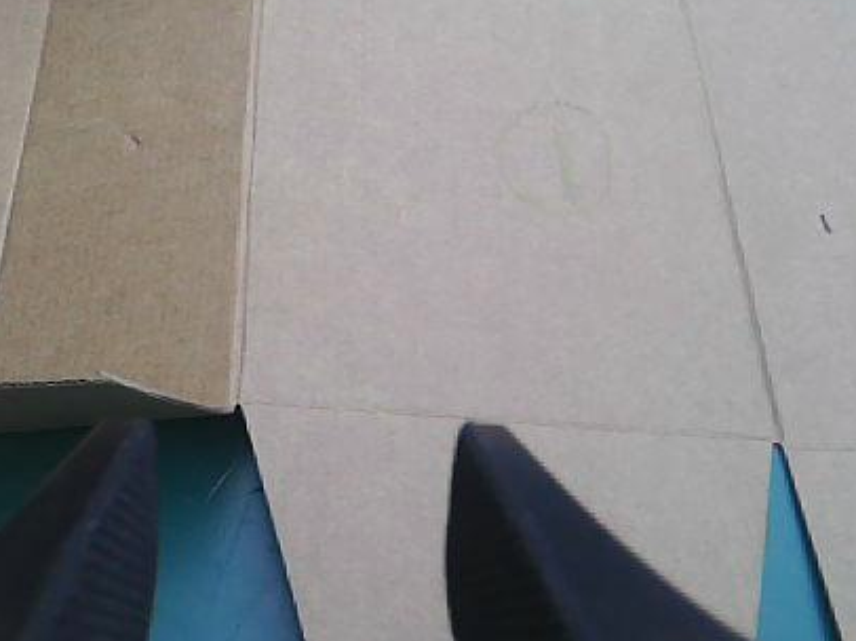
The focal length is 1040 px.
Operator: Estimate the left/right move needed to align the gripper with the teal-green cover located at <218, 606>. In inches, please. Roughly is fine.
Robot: 1 in to the left
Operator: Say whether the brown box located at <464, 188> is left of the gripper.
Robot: no
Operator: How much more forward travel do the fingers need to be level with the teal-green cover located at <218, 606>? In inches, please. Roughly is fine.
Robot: 6 in
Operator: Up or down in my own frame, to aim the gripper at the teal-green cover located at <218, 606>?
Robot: down
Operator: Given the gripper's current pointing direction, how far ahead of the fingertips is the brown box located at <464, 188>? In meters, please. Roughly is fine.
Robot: 0.28 m
